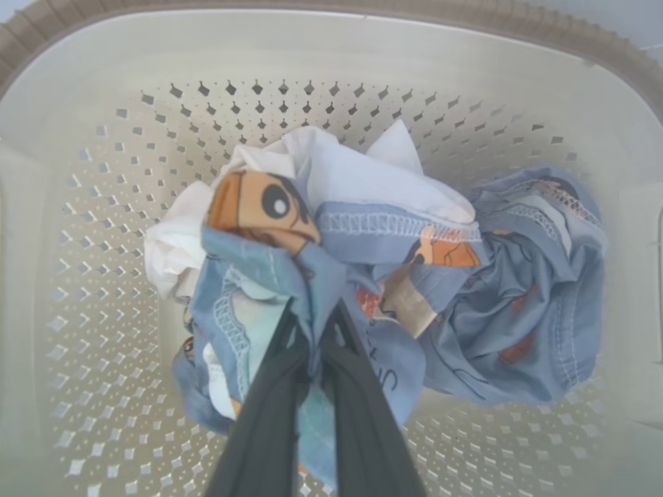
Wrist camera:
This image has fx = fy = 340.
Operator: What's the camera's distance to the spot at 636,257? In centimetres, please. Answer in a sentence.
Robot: The spot at 636,257 has a depth from the camera of 16.1 centimetres.
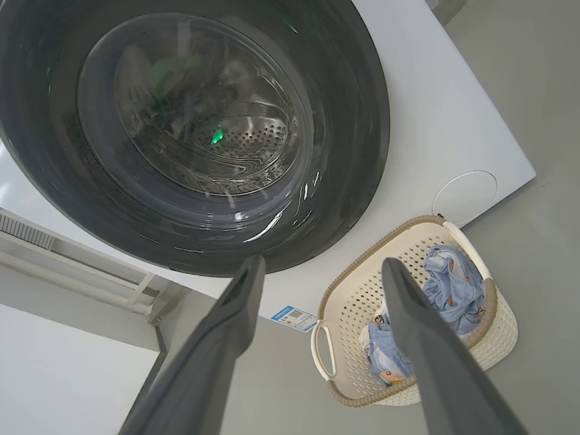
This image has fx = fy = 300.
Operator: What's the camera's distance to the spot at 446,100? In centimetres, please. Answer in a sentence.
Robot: The spot at 446,100 has a depth from the camera of 36.9 centimetres.
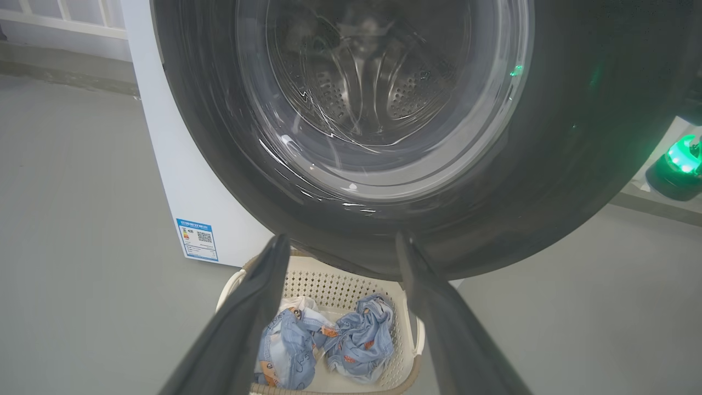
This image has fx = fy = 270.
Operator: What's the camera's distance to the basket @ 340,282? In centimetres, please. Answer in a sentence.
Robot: The basket @ 340,282 has a depth from the camera of 52.8 centimetres.
